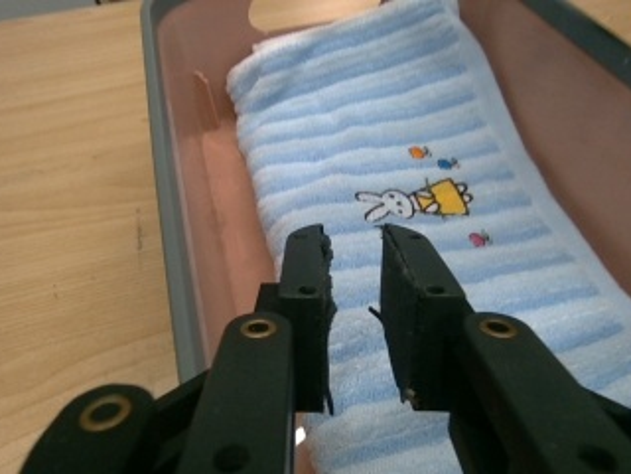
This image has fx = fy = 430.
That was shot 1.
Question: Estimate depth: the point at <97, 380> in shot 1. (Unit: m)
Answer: 0.186

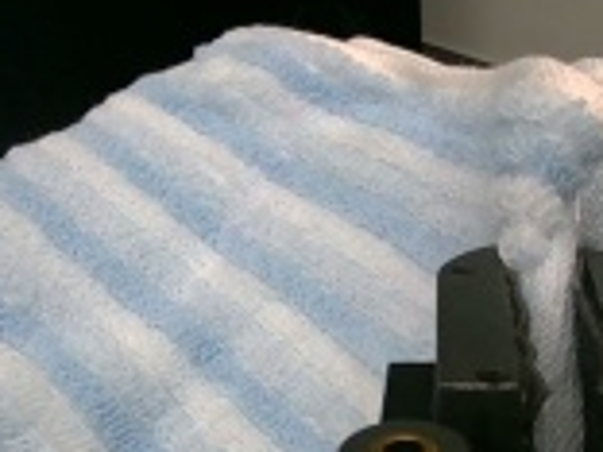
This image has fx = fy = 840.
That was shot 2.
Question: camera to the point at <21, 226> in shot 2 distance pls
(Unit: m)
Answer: 0.156

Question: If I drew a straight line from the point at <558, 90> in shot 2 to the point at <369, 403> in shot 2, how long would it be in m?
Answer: 0.055

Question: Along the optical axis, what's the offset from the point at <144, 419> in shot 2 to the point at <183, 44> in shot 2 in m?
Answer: 1.317

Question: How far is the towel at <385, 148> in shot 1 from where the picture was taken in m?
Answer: 0.236

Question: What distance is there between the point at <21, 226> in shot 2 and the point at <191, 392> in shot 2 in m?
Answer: 0.051

